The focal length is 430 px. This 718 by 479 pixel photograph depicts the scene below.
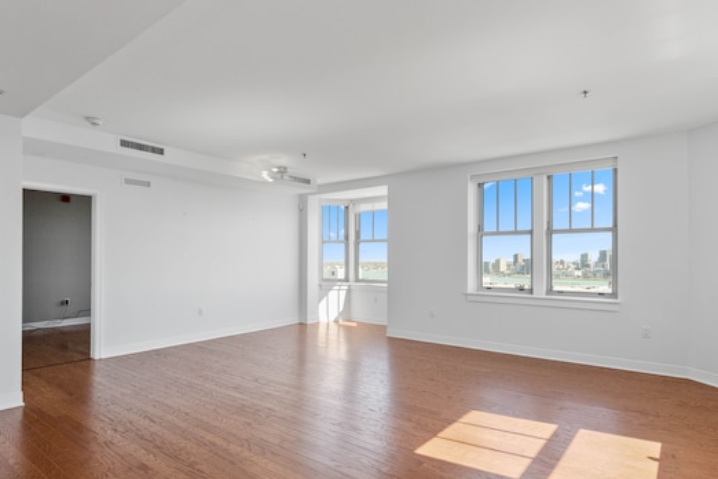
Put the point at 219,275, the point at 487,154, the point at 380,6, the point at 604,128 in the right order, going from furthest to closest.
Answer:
the point at 219,275, the point at 487,154, the point at 604,128, the point at 380,6

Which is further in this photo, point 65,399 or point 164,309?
point 164,309

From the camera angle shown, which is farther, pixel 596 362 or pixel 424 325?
pixel 424 325

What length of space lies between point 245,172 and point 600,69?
15.4ft

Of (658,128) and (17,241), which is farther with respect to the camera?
(658,128)

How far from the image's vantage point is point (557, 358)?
5.40 meters

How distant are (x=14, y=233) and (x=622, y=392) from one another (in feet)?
18.7

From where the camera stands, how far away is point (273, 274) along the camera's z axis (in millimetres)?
7821

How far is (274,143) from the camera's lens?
5.27 meters

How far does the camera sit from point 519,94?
365 cm

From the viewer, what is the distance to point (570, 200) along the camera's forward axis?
5.59 meters

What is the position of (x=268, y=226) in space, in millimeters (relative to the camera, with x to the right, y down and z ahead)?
(-1641, -224, 7784)

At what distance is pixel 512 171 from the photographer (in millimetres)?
5967

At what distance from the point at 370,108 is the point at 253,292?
4.50m

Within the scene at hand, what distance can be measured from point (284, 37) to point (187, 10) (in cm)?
57

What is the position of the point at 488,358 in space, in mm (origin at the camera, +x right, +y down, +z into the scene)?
(1684, 1550, 5483)

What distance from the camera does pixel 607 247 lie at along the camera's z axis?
5290 millimetres

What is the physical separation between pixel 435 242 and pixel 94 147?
4597 millimetres

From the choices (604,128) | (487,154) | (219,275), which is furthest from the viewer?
(219,275)

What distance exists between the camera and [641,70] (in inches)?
127

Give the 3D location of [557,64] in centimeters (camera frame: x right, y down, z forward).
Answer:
(141, -124, 311)

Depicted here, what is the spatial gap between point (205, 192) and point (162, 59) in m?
3.85

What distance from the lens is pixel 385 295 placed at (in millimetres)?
8436
